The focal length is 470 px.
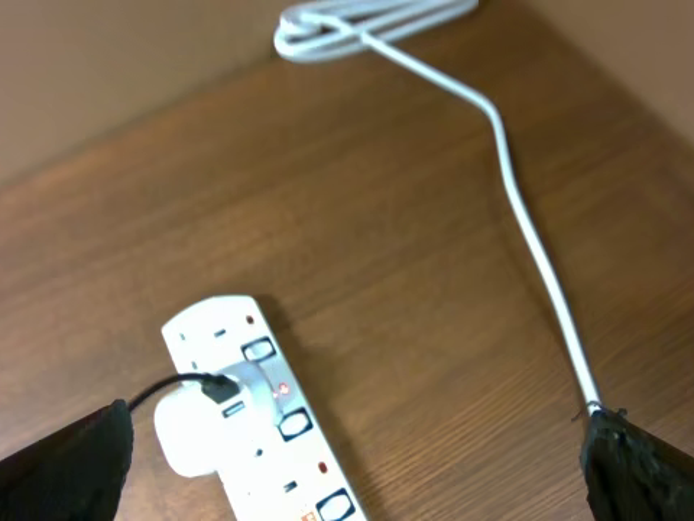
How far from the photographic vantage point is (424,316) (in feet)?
1.112

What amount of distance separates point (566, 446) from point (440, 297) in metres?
0.126

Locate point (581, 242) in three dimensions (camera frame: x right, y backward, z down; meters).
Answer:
(0.180, -0.354, -0.014)

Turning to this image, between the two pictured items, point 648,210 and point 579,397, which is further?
point 648,210

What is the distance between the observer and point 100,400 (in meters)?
0.332

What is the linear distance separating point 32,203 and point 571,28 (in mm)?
505

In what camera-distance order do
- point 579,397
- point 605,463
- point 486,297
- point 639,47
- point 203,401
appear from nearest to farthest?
point 605,463, point 203,401, point 579,397, point 486,297, point 639,47

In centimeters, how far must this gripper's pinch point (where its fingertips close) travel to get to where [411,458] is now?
22.9

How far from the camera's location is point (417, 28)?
17.17 inches

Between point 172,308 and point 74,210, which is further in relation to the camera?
point 74,210

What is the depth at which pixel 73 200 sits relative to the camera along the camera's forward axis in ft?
1.324

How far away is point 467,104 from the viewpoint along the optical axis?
415 millimetres

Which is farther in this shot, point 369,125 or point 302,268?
point 369,125

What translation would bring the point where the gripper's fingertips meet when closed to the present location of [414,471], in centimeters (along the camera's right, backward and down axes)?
(4.1, -20.3, 9.9)

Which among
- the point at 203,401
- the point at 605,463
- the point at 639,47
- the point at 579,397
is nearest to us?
the point at 605,463

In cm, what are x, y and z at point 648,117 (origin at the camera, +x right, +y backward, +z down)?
(26.0, -39.4, -12.3)

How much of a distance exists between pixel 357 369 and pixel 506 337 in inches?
4.22

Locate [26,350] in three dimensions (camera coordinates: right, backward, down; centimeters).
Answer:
(-23.7, -35.1, 6.7)

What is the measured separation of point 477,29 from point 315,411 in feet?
1.257

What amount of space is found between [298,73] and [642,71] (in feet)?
0.983

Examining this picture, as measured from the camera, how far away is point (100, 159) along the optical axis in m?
0.419

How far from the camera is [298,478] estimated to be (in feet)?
0.917

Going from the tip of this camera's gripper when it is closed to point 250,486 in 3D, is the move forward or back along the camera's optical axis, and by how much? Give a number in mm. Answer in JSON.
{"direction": "forward", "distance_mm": 186}

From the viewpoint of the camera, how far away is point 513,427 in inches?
11.95

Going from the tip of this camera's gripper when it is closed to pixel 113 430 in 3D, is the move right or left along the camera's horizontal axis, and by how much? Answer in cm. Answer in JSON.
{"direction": "left", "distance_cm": 4.6}

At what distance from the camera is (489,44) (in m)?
0.442

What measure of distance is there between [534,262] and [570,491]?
0.155m
